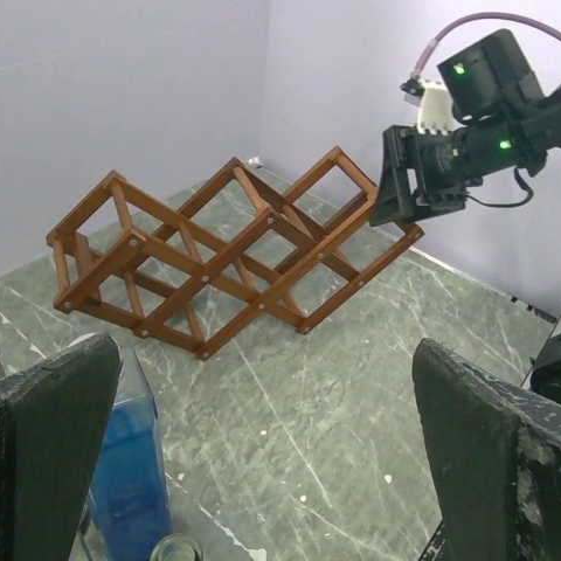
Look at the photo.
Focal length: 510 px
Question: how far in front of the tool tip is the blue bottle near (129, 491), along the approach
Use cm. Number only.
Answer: 3.5

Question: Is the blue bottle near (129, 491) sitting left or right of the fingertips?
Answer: left

